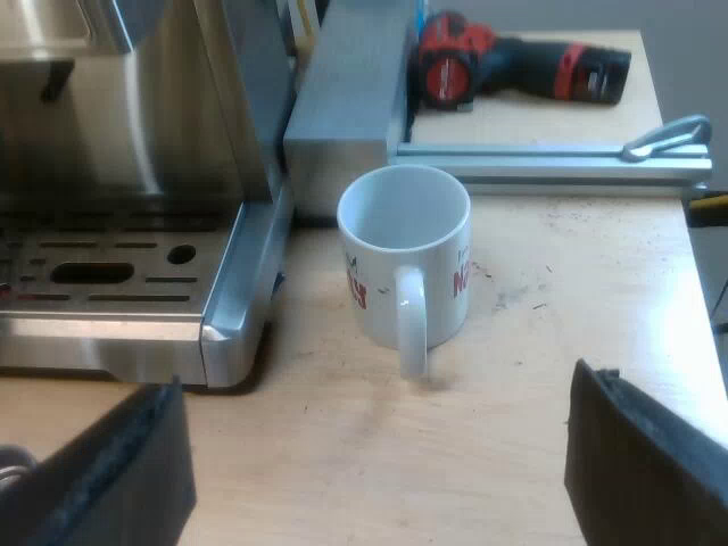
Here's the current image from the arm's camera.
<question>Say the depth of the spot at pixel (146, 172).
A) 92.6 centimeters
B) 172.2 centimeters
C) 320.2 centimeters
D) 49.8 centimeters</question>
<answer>D</answer>
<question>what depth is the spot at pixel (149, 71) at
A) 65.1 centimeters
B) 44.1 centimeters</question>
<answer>B</answer>
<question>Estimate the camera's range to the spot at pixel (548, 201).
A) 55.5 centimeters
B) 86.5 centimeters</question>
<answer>A</answer>
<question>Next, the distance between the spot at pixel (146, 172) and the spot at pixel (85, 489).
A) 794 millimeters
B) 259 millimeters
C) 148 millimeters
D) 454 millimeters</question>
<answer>D</answer>
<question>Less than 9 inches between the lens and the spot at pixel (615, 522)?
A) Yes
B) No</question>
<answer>A</answer>
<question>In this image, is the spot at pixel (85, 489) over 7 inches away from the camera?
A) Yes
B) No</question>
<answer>B</answer>
